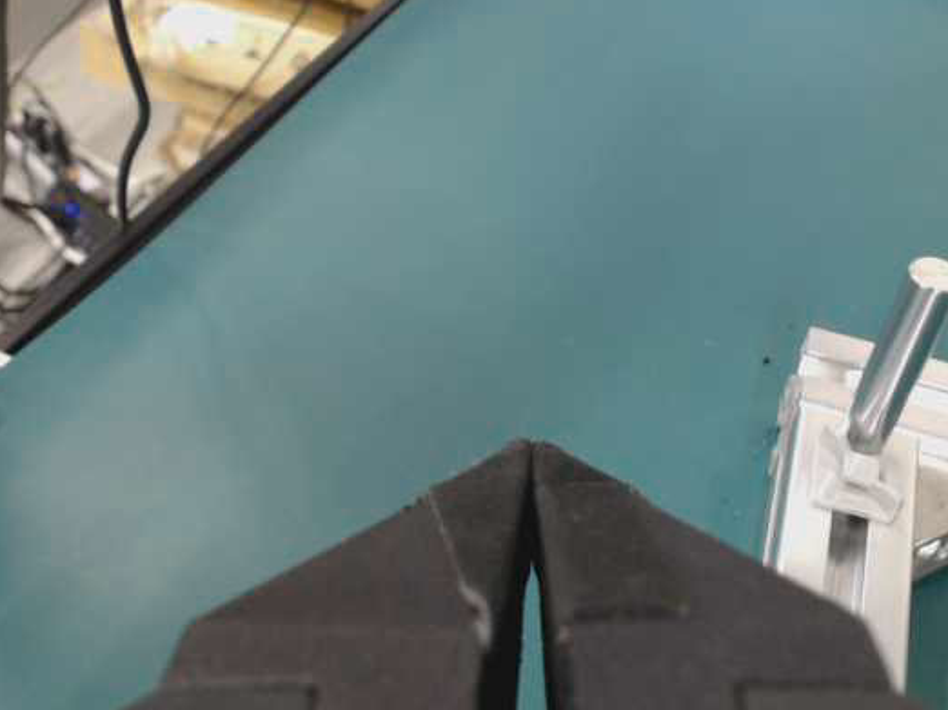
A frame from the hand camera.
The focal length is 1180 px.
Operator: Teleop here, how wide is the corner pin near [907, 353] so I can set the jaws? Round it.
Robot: 1 cm.
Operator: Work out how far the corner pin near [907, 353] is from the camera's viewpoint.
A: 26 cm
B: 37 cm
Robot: A
